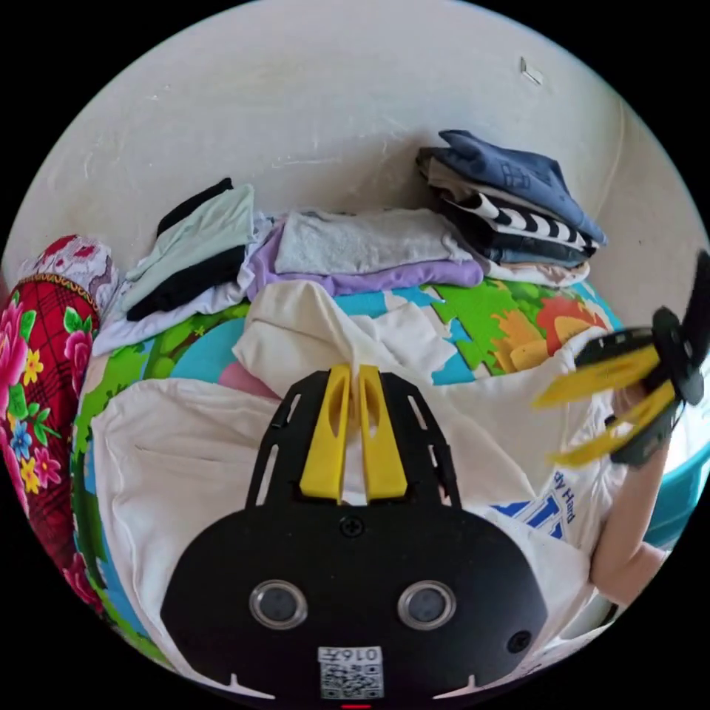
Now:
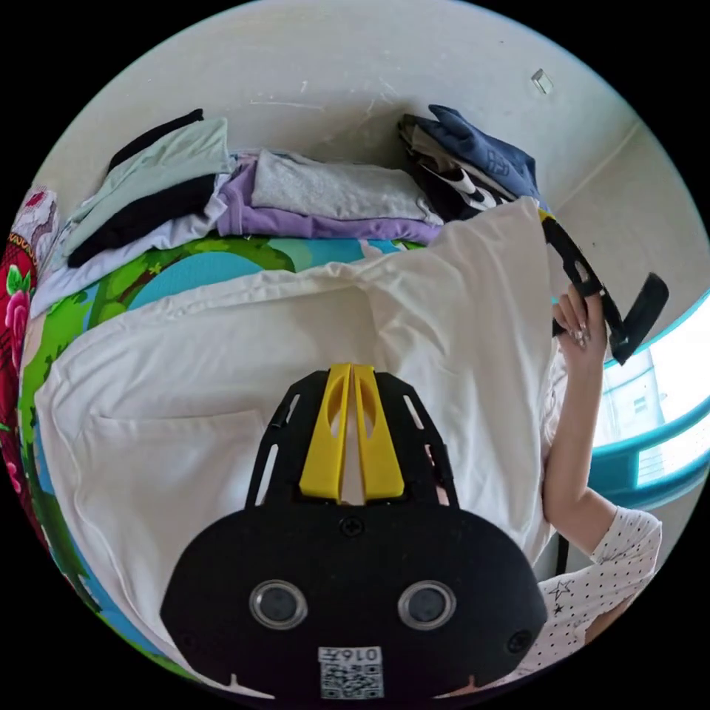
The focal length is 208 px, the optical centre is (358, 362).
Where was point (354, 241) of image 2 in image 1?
[377, 293]
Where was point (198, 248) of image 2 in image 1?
[235, 313]
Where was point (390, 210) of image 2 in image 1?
[411, 255]
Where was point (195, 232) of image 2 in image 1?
[231, 299]
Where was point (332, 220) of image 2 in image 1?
[351, 276]
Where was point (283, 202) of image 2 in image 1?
[304, 265]
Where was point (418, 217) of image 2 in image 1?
[441, 257]
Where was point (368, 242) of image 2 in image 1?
[392, 292]
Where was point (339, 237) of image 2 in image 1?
[360, 291]
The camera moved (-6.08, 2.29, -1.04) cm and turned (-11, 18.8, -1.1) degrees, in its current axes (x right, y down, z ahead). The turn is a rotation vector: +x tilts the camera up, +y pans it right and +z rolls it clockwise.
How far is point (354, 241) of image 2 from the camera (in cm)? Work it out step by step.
Match in image 1: (377, 293)
Lens distortion: too large to triangulate
Estimated depth ≈ 29.4 cm
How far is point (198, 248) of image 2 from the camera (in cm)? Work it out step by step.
Match in image 1: (235, 313)
Lens distortion: too large to triangulate
Estimated depth ≈ 20.3 cm
